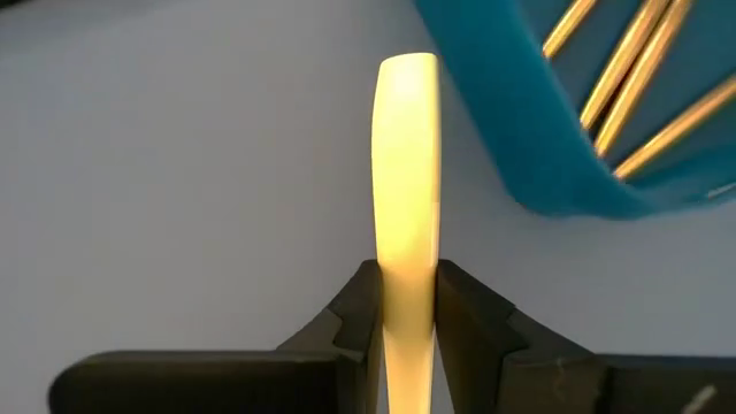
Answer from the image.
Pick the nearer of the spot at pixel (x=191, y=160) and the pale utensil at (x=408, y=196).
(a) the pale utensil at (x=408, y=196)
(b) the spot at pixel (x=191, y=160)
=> (a)
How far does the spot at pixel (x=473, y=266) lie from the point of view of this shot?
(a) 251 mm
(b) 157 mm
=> (b)
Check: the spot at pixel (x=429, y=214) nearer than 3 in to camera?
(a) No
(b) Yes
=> (a)
